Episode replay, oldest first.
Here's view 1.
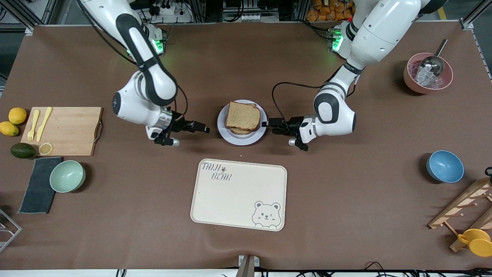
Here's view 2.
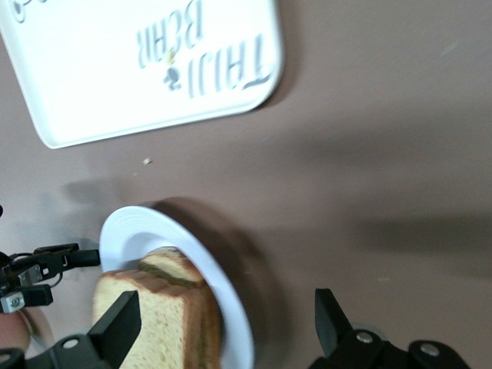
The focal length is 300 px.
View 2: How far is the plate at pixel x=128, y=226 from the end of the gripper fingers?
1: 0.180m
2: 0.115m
1: 0.180m

